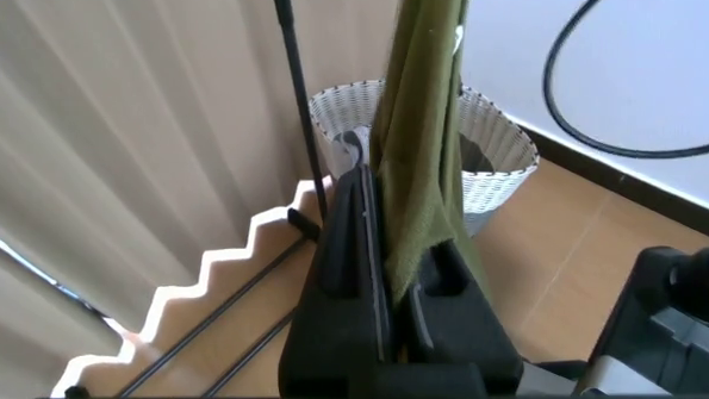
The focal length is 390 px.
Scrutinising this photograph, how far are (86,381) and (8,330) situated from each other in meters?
0.264

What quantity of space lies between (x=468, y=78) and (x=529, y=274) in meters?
0.763

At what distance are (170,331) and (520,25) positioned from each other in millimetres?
1398

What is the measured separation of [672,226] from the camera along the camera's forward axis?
47.92 inches

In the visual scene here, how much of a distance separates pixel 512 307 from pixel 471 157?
0.425 meters

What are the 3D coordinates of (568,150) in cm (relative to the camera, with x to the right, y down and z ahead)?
(72.8, -16.7, 134.9)

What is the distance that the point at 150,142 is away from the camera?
83.4cm

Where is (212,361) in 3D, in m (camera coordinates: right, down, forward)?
(-0.375, 0.426, 1.028)

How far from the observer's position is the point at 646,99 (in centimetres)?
109.8

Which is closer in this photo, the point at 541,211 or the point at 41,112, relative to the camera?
the point at 41,112

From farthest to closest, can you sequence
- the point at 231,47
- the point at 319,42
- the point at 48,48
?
the point at 319,42
the point at 231,47
the point at 48,48

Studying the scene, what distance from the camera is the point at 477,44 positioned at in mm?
1384

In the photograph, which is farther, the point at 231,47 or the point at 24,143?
the point at 231,47

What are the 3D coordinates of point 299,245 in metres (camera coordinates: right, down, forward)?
(-0.173, 0.143, 1.225)

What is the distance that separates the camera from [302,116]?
31.36 inches

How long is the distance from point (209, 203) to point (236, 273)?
0.876ft

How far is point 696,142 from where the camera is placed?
3.537 feet

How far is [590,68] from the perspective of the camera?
115.9 cm

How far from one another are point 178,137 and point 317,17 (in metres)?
0.456

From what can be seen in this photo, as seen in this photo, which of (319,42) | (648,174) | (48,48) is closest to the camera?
(48,48)

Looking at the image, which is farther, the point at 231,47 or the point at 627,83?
the point at 627,83

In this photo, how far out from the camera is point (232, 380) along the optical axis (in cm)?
99.8

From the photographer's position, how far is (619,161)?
4.138 feet
